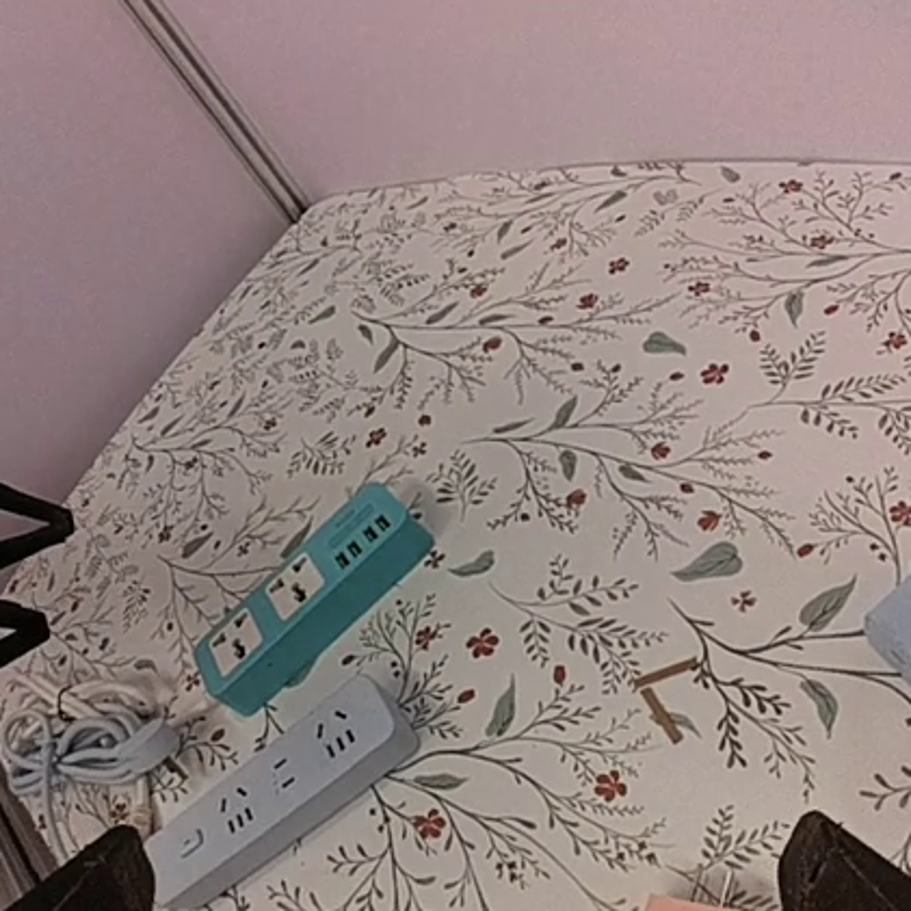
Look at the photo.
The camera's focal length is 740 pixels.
Is the teal power strip seen at column 265, row 648's width under 80 mm? Yes or no?

yes

Sanity check: how long is the teal power strip seen at column 265, row 648 really? [mm] Roughly is fine.

155 mm

